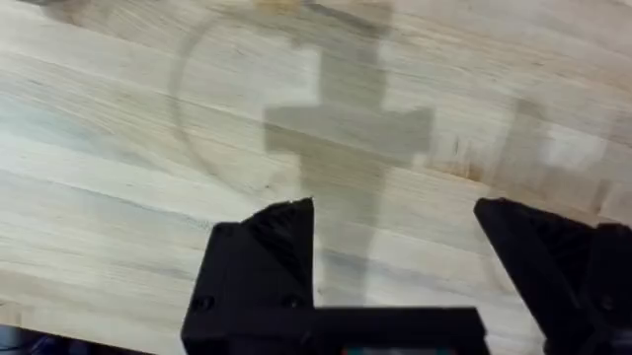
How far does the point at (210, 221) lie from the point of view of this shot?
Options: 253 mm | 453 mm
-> 453 mm
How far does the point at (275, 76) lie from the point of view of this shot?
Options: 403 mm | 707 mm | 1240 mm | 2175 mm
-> 403 mm
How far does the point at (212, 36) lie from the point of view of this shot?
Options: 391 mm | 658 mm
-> 391 mm
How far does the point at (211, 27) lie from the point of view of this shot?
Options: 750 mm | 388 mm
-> 388 mm
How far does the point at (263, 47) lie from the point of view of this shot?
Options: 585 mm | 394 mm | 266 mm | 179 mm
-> 394 mm
